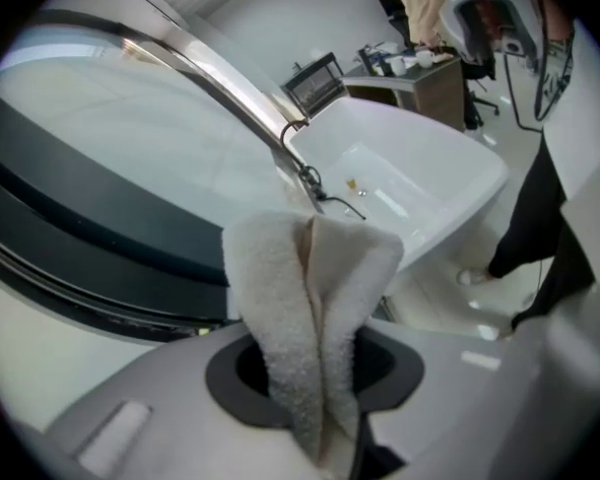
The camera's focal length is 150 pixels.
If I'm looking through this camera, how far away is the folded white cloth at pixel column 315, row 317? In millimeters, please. About 74 mm.
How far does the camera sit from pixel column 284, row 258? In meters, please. About 0.075 m.
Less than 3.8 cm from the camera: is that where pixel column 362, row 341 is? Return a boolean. False
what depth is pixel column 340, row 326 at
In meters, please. About 0.073 m.
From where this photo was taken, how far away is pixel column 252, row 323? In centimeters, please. About 6.7 cm.
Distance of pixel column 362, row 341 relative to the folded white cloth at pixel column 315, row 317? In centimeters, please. About 2.8 cm.
